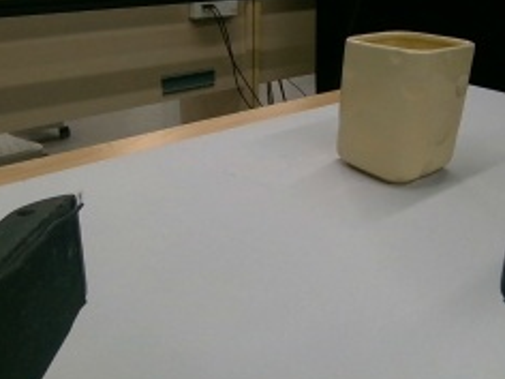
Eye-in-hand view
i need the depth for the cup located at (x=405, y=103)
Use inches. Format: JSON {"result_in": 13.7}
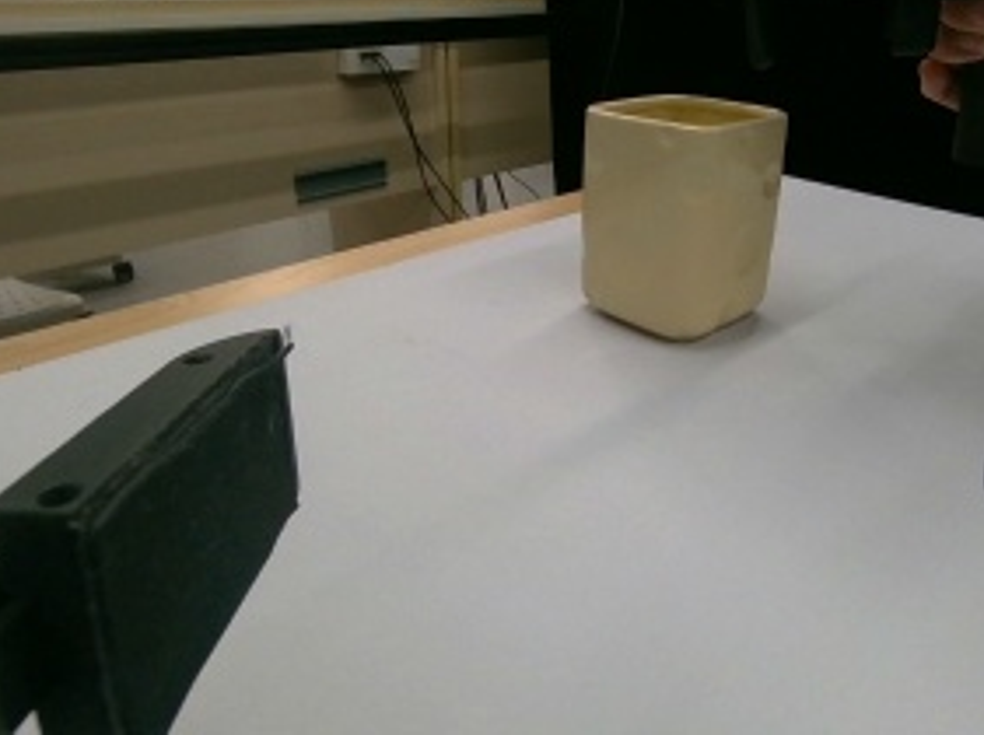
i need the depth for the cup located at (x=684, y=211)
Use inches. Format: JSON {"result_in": 13.8}
